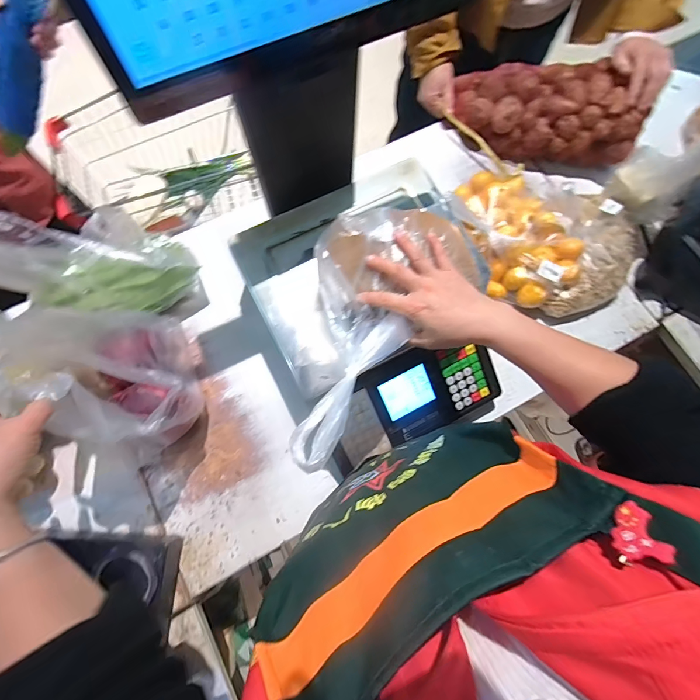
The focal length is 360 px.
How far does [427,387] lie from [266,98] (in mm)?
469

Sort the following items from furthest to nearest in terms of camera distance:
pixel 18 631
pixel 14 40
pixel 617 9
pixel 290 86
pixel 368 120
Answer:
pixel 368 120
pixel 617 9
pixel 14 40
pixel 290 86
pixel 18 631

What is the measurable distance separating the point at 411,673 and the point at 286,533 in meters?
0.461

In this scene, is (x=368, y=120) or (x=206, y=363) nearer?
(x=206, y=363)

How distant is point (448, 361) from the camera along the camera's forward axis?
59.6cm

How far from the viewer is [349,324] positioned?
41.9 cm

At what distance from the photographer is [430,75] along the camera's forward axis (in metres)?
0.785

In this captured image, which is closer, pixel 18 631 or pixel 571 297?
pixel 18 631

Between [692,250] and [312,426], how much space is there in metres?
0.817

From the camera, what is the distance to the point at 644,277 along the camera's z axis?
2.389ft

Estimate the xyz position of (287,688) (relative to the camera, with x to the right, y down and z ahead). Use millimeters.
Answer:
(-39, 210, 224)

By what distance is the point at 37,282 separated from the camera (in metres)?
0.562

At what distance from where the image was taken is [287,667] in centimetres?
23.6

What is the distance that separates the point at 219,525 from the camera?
24.20 inches

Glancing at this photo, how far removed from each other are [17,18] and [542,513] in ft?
2.873

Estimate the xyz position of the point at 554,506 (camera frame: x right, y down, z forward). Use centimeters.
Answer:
(13.7, 10.5, 24.3)

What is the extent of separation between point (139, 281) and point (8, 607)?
480 millimetres

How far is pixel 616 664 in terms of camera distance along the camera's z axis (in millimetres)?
156

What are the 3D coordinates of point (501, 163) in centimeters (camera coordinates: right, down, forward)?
(32.1, -39.6, 77.1)

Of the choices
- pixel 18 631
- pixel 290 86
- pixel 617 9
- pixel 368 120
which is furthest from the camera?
pixel 368 120

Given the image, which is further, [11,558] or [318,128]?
[318,128]

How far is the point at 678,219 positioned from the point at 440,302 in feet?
2.237

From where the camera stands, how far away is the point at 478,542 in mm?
241
